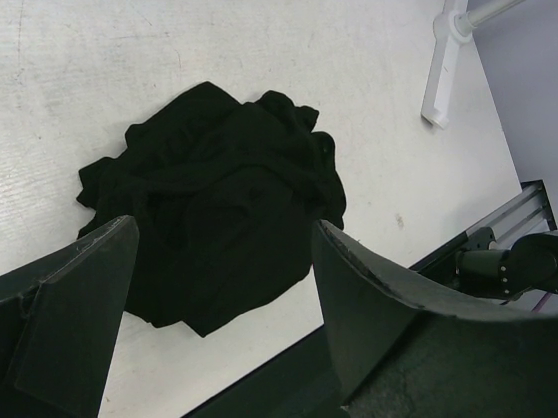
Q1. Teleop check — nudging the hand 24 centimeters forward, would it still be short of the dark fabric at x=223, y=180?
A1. no

